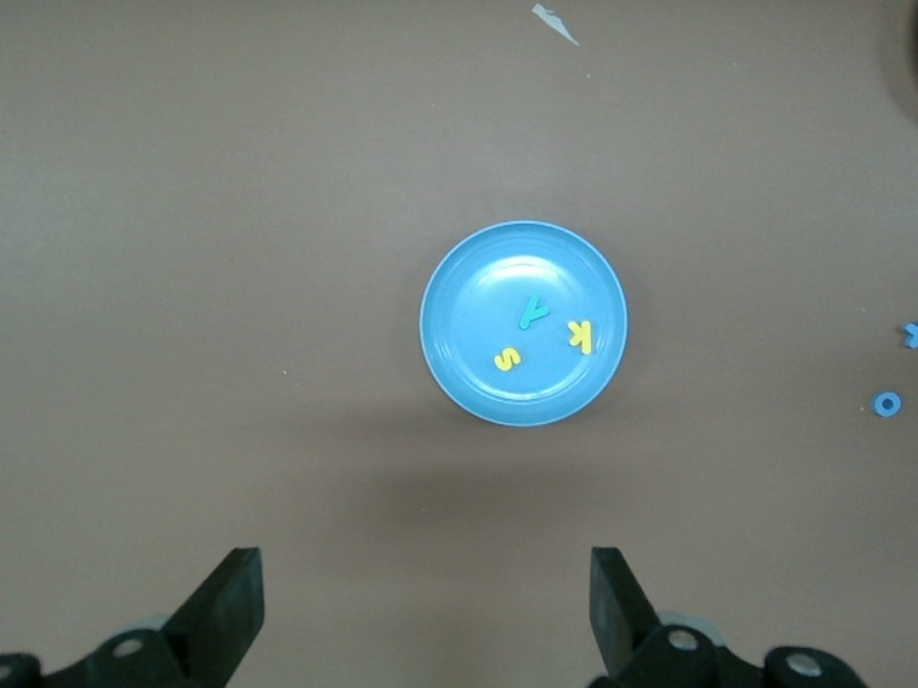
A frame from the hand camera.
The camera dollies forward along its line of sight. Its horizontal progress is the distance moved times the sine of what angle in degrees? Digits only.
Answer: 6
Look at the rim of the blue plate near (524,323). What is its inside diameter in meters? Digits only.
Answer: 0.19
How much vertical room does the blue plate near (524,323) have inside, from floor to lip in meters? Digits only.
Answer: 0.02
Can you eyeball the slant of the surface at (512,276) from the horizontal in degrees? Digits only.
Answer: 1
